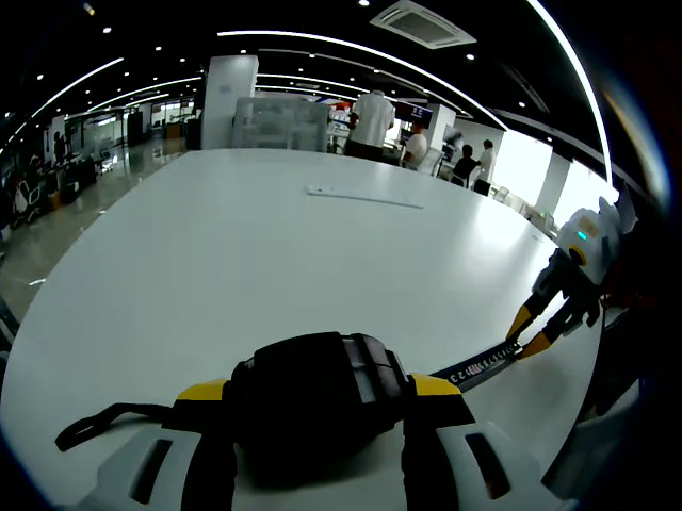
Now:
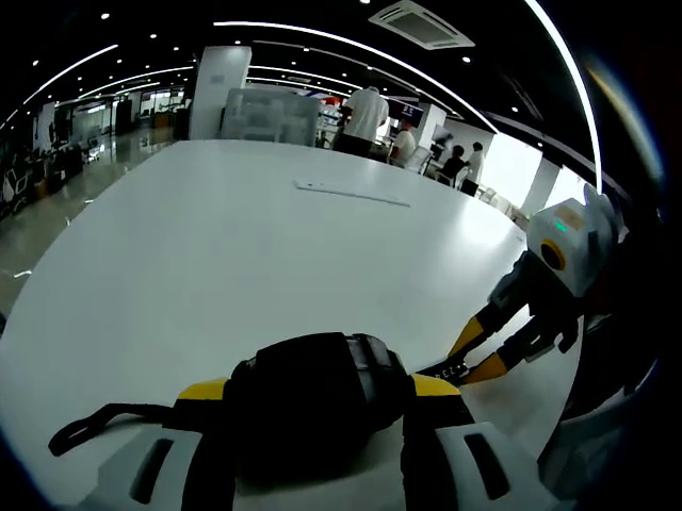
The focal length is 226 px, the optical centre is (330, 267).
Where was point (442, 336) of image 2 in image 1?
[458, 339]
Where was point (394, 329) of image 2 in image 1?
[408, 332]
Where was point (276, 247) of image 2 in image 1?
[287, 252]
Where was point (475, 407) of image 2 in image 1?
[492, 411]
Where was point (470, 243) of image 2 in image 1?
[486, 242]
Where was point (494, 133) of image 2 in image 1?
[504, 130]
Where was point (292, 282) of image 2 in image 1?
[303, 286]
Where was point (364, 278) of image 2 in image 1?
[377, 280]
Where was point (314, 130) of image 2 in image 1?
[325, 136]
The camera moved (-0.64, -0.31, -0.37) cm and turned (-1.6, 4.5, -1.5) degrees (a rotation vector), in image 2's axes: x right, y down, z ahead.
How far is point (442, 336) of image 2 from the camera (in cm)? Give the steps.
Match in image 1: (458, 339)
Lens distortion: too large to triangulate
Depth: about 20.2 cm
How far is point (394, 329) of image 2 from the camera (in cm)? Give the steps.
Match in image 1: (408, 332)
Lens distortion: small
Without the rotation = (408, 332) rotated by (1.6, -4.5, 1.5) degrees = (387, 326)
Parallax in x = 387 - 394 = -7 px, too small to triangulate
Depth: about 19.8 cm
